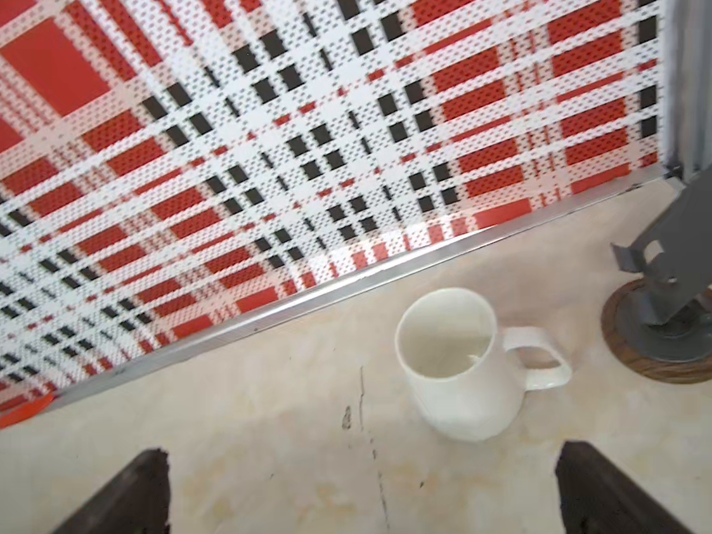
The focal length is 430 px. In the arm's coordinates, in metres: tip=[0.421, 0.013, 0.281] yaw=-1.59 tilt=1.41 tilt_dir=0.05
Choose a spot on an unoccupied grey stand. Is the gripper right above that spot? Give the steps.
Unoccupied grey stand: at (695, 235)
Where the gripper would land: below the image
Gap right in the image ~ 0.177 m
Gap up in the image ~ 0.178 m
Image right, in the arm's axes = (cos(yaw), sin(yaw)) = (cos(-1.59), sin(-1.59)) = (-0.019, -1.000)
Image up, in the arm's axes = (-sin(yaw), cos(yaw)) = (1.000, -0.019)
Move = gap right * image right + gap up * image up = 0.177 * (-0.019, -1.000) + 0.178 * (1.000, -0.019) = (0.175, -0.180) m
New position = tip + move = (0.421, 0.013) + (0.175, -0.180) = (0.596, -0.167) m
Length of the move = sqrt(0.175**2 + (-0.180)**2) = 0.251 m
Lined up (within 0.02 m)? 0.251 >= 0.02, so no
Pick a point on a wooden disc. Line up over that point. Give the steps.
Wooden disc: at (679, 372)
Where the gripper would land: below the image
Gap right in the image ~ 0.152 m
Gap up in the image ~ 0.150 m
Image right, in the arm's axes = (cos(yaw), sin(yaw)) = (cos(-1.59), sin(-1.59)) = (-0.019, -1.000)
Image up, in the arm's axes = (-sin(yaw), cos(yaw)) = (1.000, -0.019)
Move = gap right * image right + gap up * image up = 0.152 * (-0.019, -1.000) + 0.150 * (1.000, -0.019) = (0.147, -0.155) m
New position = tip + move = (0.421, 0.013) + (0.147, -0.155) = (0.568, -0.142) m
Length of the move = sqrt(0.147**2 + (-0.155)**2) = 0.214 m
Already lined up (within 0.02 m)? 0.214 >= 0.02, so no
